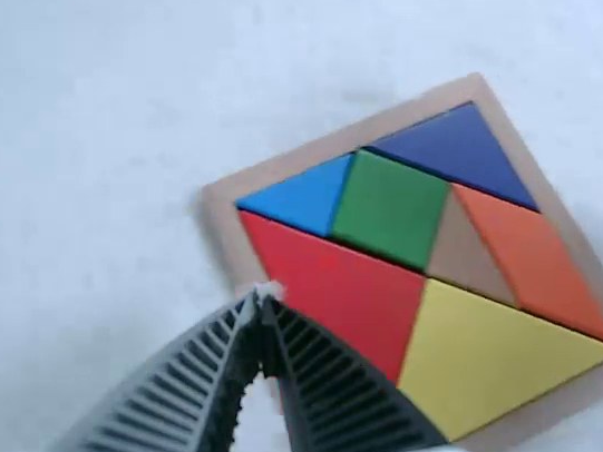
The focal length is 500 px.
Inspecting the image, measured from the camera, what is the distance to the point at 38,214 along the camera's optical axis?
179 millimetres

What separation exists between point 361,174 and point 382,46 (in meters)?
0.059

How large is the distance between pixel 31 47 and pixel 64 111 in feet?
0.105

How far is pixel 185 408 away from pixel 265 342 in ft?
0.104

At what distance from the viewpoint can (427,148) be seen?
18.7 cm

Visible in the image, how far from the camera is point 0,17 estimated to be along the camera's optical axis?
199 mm

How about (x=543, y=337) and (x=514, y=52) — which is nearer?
(x=543, y=337)

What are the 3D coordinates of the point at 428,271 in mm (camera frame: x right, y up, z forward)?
(43, -15, 174)

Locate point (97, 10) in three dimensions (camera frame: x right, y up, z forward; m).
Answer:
(-0.082, 0.087, 0.202)

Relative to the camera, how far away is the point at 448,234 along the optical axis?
17.8 cm

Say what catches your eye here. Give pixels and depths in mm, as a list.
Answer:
- red triangle [343,293]: 169 mm
- tan triangle [456,257]: 176 mm
- dark blue triangle [456,140]: 189 mm
- square wooden tray [224,220]: 174 mm

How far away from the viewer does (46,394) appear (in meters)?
0.164

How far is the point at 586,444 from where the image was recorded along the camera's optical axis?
168 millimetres

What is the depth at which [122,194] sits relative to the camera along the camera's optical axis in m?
0.183

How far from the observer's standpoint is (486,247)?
0.178m

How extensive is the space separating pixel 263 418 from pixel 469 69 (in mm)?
152

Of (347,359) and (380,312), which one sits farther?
(380,312)
